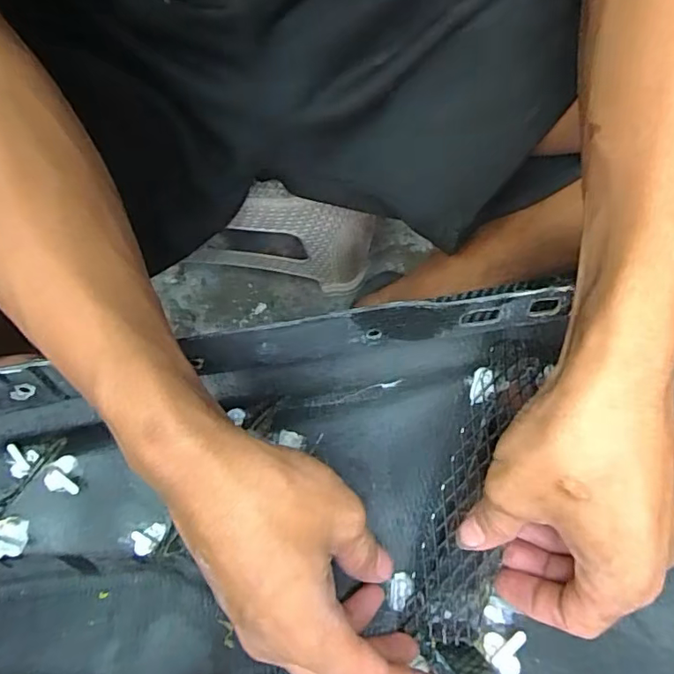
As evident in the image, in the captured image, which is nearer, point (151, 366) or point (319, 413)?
point (151, 366)

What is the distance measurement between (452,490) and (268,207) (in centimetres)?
29.3

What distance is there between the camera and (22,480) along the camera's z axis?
34.1 cm

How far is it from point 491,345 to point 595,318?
0.105 meters

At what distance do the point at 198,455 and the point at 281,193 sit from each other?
31.1 centimetres

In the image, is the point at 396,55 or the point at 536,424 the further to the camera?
the point at 396,55

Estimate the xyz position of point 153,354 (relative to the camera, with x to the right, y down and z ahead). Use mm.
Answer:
(-78, 7, 224)

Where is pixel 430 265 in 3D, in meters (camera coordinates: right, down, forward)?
(0.086, -0.066, 0.484)

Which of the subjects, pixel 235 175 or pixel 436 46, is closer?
pixel 436 46

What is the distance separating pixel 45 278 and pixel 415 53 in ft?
0.881

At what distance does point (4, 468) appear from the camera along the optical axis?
1.116 ft

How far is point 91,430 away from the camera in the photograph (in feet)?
1.087

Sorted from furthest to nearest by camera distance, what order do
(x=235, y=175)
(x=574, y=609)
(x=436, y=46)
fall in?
(x=235, y=175)
(x=436, y=46)
(x=574, y=609)

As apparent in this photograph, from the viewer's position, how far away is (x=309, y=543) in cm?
22.1

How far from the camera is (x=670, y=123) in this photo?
0.203 m

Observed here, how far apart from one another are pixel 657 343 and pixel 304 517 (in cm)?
15.5

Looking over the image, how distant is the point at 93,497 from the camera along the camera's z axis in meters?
0.315

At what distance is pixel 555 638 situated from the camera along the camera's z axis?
10.58 inches

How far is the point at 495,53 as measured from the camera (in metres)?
0.333

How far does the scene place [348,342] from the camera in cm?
28.5

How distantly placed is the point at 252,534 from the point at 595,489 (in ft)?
0.449

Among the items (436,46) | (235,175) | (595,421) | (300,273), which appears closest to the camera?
(595,421)

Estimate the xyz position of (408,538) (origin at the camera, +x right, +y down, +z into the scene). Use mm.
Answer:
(42, 117, 306)
